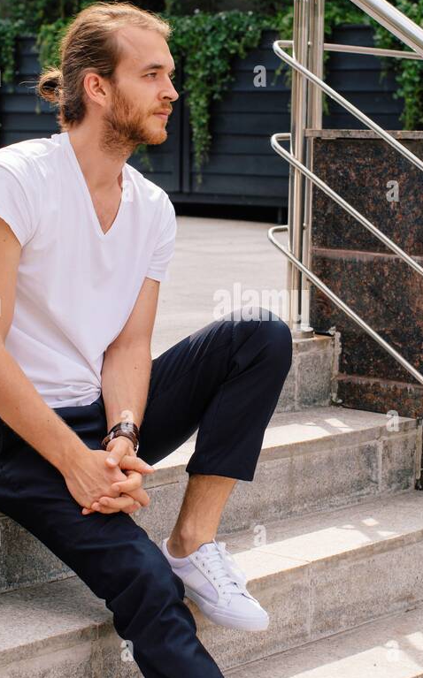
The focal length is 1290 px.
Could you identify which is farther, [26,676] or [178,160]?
[178,160]

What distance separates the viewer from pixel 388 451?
3.11 meters

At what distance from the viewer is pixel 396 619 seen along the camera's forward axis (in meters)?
2.70

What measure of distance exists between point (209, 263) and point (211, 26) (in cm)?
227

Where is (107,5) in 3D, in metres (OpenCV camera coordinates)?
(-0.18, -0.59, 2.31)

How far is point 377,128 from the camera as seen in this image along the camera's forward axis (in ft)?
9.51

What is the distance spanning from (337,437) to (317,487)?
0.43 ft

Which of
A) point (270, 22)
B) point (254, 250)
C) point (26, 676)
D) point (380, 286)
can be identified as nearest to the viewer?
point (26, 676)

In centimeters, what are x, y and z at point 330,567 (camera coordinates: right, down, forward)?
(24, 46, 256)

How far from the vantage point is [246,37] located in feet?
22.4

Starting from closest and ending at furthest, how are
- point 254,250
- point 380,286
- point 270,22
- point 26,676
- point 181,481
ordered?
point 26,676
point 181,481
point 380,286
point 254,250
point 270,22

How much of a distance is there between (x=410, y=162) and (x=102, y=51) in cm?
111

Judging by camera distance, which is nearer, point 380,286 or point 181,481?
point 181,481

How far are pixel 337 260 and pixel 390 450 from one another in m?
0.53

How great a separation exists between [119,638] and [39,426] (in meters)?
0.39

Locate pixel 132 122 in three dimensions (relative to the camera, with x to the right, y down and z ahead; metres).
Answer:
(-0.14, -0.38, 2.25)

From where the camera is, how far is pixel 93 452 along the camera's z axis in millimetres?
2029

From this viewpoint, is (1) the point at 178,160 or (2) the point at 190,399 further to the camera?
(1) the point at 178,160

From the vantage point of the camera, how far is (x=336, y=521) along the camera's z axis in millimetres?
2834

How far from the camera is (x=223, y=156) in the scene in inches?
280

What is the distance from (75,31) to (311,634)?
48.5 inches

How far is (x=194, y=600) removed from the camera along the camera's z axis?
2.25 meters

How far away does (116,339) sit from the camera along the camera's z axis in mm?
2309
